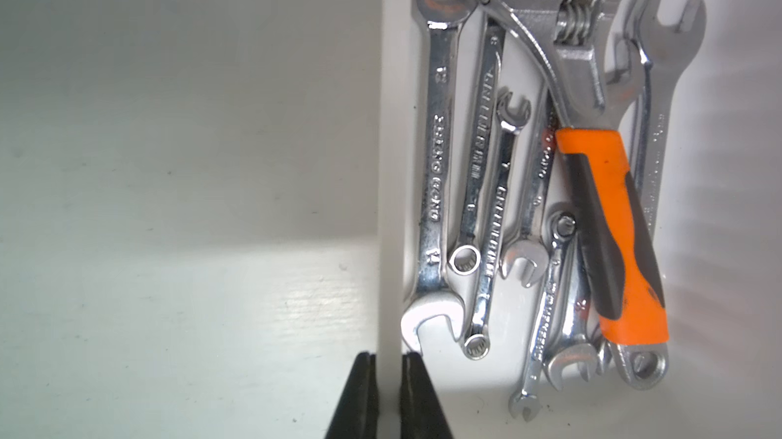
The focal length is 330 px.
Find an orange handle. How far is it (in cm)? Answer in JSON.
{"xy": [608, 226], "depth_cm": 13.8}
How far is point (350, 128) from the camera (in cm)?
13.6
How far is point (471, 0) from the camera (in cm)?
13.0
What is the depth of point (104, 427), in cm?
14.4
